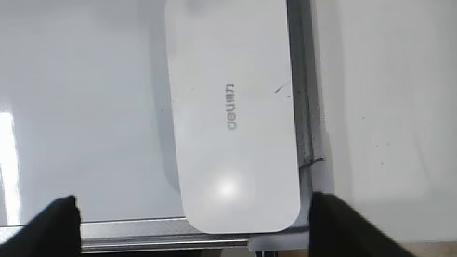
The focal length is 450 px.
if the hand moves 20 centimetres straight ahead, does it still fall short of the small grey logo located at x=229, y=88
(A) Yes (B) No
B
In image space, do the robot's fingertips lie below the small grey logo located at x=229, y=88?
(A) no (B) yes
B
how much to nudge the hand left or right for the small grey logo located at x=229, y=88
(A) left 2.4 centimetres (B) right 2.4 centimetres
B
